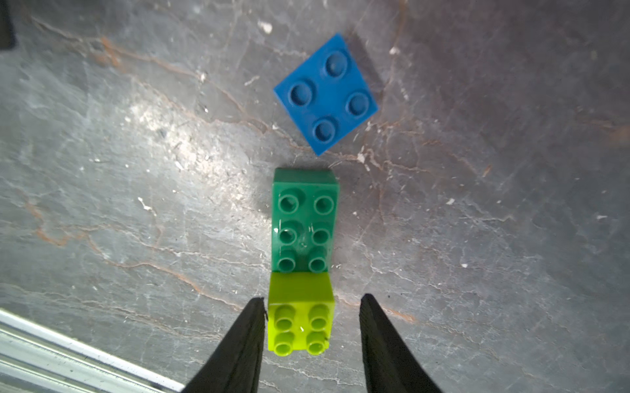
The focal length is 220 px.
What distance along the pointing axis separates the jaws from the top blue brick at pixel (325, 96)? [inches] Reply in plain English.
About 1.2in.

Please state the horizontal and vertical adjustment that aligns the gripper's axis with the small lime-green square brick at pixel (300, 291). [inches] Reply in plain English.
0.2in to the left and 0.0in up should do it.

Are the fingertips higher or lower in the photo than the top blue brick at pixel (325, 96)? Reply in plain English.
In the photo, the fingertips appear lower than the top blue brick at pixel (325, 96).

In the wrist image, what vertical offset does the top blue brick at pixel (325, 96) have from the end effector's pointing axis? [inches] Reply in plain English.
Estimate: 3.2in up.

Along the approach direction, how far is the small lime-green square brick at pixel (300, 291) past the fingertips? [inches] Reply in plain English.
Estimated 0.5in.

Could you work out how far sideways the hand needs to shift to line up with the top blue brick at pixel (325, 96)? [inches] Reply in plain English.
Roughly 0.2in to the right for the top blue brick at pixel (325, 96).

